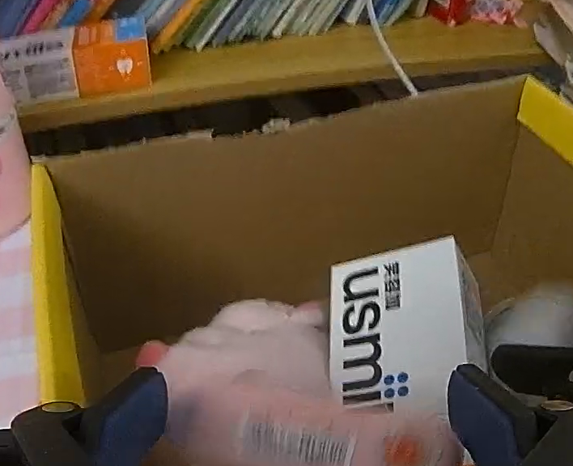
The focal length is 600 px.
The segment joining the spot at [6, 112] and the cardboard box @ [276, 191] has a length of 19.5 centimetres.
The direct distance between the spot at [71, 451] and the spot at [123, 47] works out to 39.0 centimetres.
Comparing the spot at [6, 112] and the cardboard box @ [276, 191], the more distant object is the spot at [6, 112].
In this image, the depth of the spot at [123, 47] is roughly 42.2 centimetres.
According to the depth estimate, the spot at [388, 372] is 20.8 centimetres from the camera.
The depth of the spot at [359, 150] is 27.1 centimetres.
